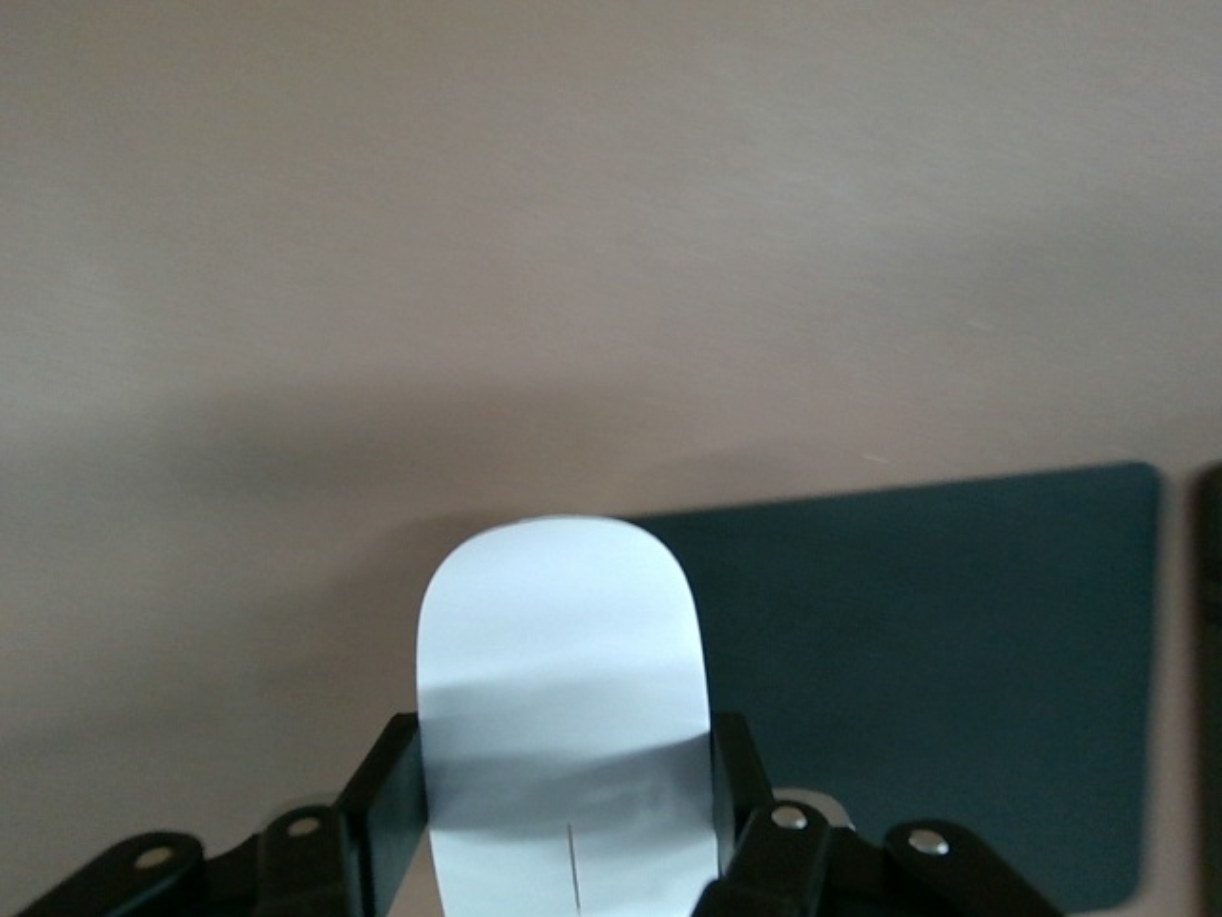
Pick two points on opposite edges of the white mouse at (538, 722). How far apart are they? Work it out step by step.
True size ~ 5.7 cm
Edge pixels: (421, 731), (709, 710)
Apparent size = sqrt((709 - 421)**2 + (731 - 710)**2) = 289 px
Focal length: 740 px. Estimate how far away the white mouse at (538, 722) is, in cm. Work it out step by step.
Depth = focal length * true size / apparent size = 740 * 5.7 / 289 = 14.6 cm
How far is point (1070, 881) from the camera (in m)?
0.258
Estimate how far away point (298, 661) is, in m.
0.219
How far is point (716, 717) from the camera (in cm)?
15.1
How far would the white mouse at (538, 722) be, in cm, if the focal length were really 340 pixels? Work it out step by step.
Depth = focal length * true size / apparent size = 340 * 5.7 / 289 = 6.7 cm
